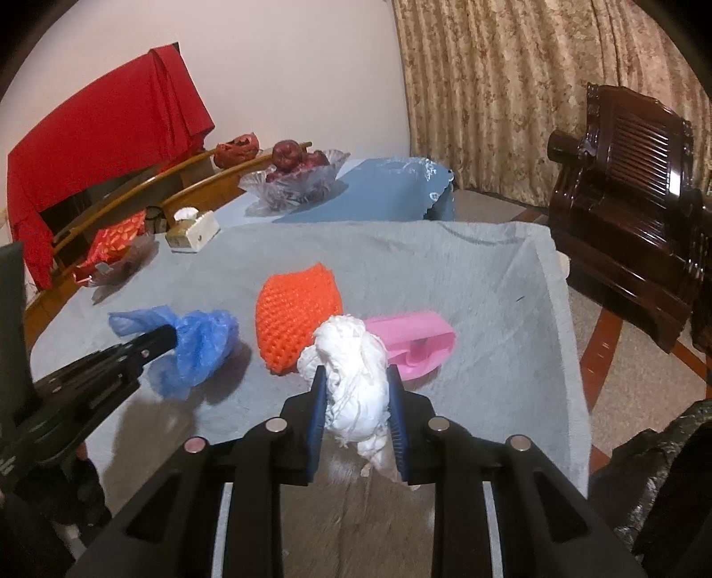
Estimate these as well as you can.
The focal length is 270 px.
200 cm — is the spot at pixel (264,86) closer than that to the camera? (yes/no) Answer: Yes
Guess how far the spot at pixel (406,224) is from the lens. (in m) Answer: Around 0.344 m
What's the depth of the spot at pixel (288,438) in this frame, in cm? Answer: Around 7.3 cm
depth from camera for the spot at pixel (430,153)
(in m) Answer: Around 2.034 m
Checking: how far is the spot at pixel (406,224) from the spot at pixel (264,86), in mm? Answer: Around 1623 mm
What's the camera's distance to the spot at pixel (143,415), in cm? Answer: Around 19.5 cm
